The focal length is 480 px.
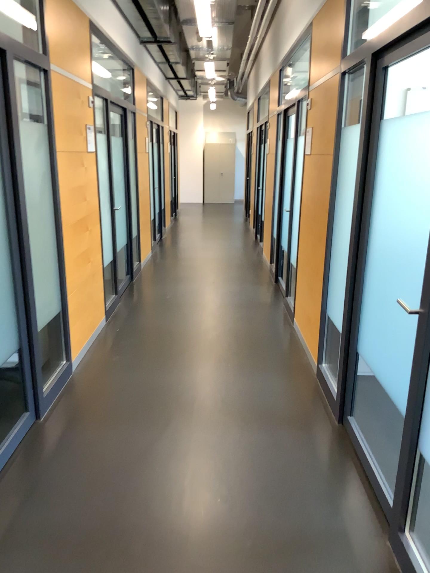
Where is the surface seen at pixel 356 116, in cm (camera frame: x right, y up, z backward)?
(75, 87, -252)

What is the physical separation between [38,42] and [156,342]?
7.86 ft

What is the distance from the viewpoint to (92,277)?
4031 mm

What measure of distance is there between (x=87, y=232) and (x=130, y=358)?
3.58ft

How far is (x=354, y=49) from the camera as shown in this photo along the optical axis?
2.63 meters

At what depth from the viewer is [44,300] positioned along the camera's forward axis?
3072mm

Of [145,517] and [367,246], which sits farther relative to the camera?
[367,246]

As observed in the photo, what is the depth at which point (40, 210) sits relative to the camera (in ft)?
9.88

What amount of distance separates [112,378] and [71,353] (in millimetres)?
459

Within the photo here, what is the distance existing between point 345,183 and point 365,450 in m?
1.53

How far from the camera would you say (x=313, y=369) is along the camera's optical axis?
140 inches

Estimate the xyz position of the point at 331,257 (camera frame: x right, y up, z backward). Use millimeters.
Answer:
(781, 152, -3166)

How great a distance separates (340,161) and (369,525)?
2069 mm

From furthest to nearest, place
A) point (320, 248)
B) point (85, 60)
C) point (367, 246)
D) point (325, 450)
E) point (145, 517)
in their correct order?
1. point (85, 60)
2. point (320, 248)
3. point (325, 450)
4. point (367, 246)
5. point (145, 517)

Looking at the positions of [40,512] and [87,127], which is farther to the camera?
[87,127]

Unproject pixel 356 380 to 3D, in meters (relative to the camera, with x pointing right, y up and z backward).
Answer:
(0.99, -0.70, -3.31)

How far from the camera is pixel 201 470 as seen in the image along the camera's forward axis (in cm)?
244

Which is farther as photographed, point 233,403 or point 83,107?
point 83,107

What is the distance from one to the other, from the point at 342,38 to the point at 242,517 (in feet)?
8.99

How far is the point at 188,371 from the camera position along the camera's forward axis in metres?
3.55

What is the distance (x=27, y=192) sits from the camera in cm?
274

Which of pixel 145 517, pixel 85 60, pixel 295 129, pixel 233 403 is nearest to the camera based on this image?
pixel 145 517

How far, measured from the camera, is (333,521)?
211 cm
